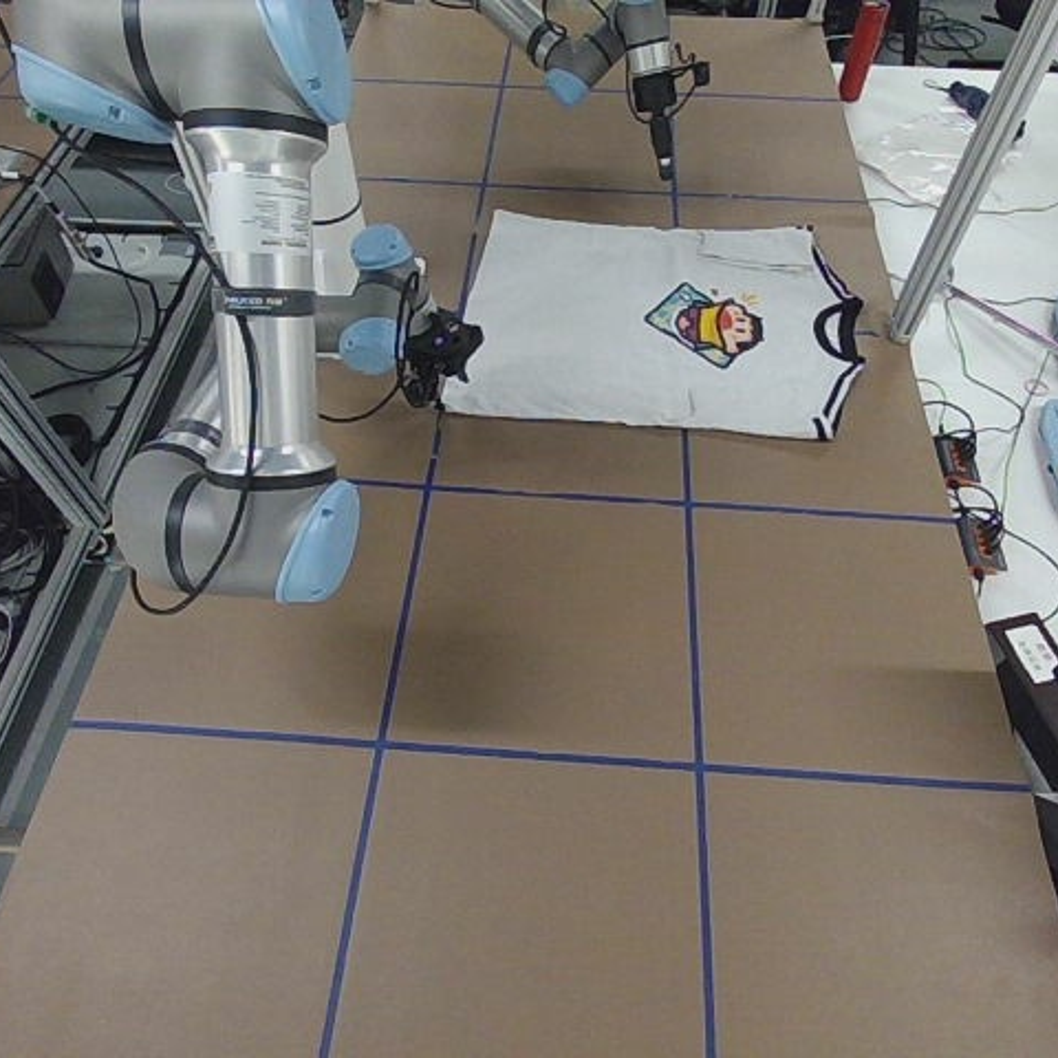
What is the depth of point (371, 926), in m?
0.906
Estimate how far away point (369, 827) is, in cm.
96.5
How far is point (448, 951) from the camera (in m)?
0.892
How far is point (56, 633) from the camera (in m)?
1.979
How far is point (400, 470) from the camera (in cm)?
127.2
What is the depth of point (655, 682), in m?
1.070
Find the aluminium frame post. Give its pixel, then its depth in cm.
(1039, 38), 101.6 cm
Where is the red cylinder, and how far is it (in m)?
(869, 34), 1.977 m
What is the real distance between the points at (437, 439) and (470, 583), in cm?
27.4
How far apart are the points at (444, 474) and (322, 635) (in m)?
0.314
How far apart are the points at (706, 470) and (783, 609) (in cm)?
25.6
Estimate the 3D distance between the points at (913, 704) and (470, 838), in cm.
59.0
